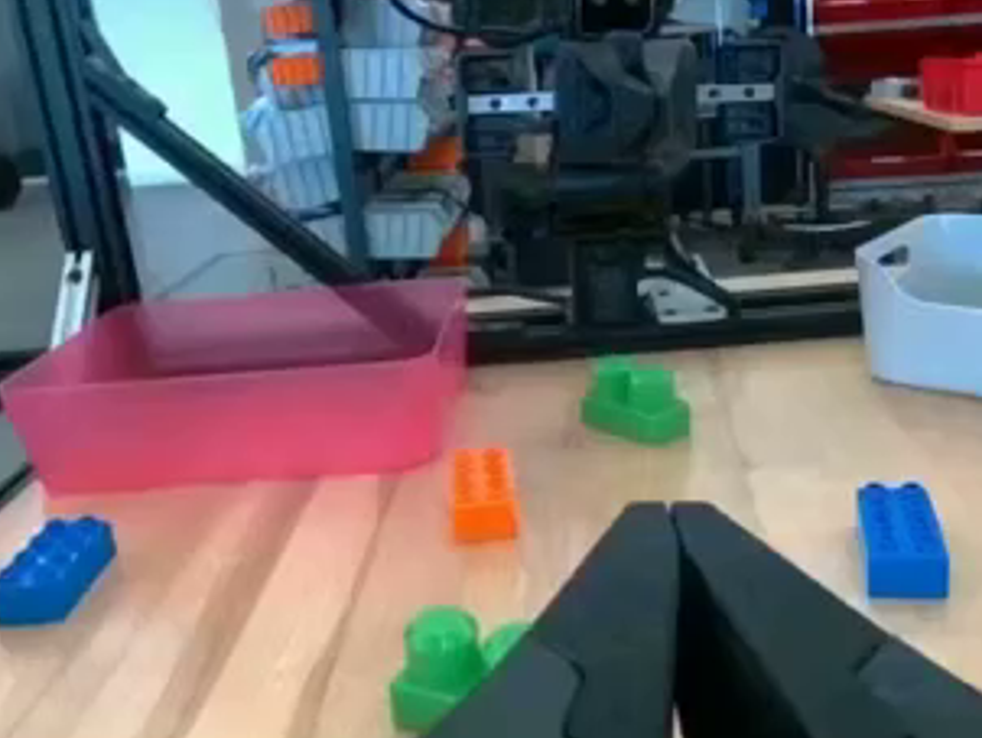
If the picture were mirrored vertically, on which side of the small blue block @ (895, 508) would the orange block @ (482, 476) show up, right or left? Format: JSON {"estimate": "left"}
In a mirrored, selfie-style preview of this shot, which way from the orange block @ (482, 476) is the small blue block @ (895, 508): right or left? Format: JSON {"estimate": "left"}
